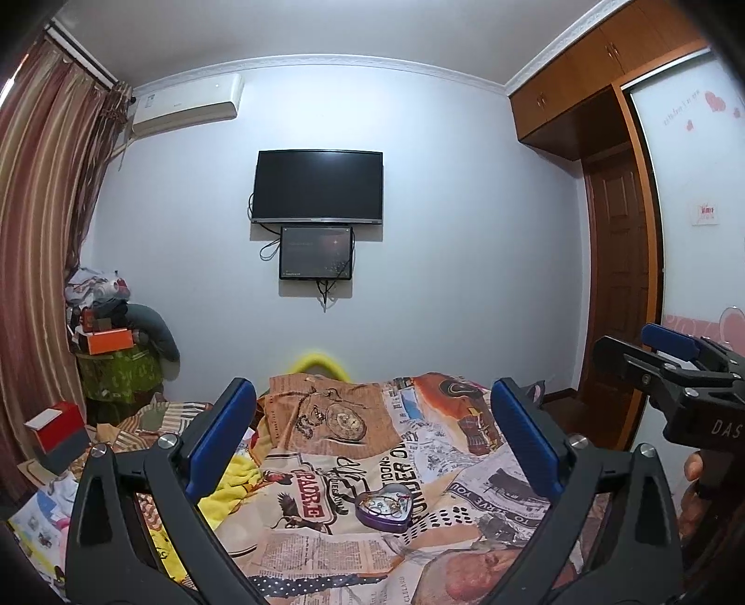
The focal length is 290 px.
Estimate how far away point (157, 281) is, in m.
1.420
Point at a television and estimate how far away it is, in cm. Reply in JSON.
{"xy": [318, 184], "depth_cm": 148.0}
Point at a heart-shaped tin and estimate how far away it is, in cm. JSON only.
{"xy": [384, 506], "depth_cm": 39.4}
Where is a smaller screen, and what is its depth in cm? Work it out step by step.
Position in the image: (316, 252)
Endpoints: (280, 252), (351, 252)
Apparent size = 351 - 280 = 71 px
Physical size ≈ 38.9 cm
Distance from the camera = focal length * physical size / apparent size = 290 * 38.9 / 71 = 158.9 cm
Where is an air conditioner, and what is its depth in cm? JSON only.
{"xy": [186, 104], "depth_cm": 121.6}
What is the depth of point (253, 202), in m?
1.429
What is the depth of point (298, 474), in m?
0.483
